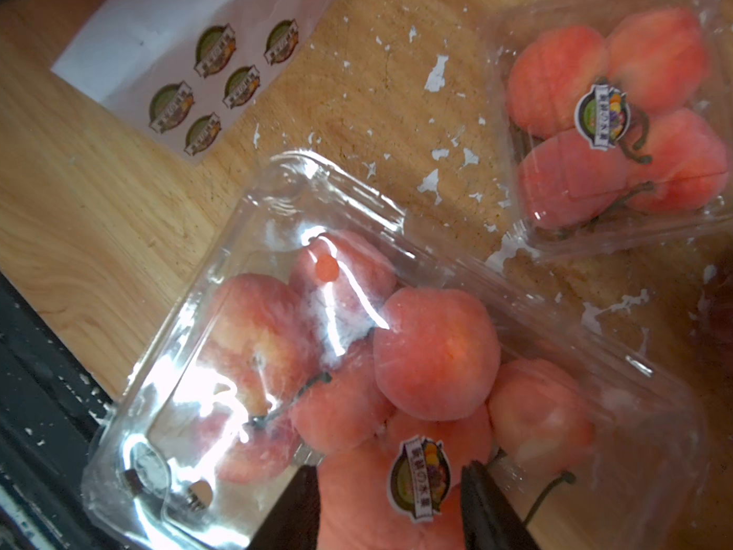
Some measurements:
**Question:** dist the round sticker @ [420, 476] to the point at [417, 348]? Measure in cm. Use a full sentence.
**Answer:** The round sticker @ [420, 476] and the point at [417, 348] sit about 3.7 centimeters from each other.

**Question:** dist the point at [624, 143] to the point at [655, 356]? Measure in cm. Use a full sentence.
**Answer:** The point at [624, 143] and the point at [655, 356] sit about 10.0 centimeters from each other.

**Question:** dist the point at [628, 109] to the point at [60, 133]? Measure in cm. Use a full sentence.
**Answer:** The point at [628, 109] and the point at [60, 133] sit about 27.6 centimeters from each other.

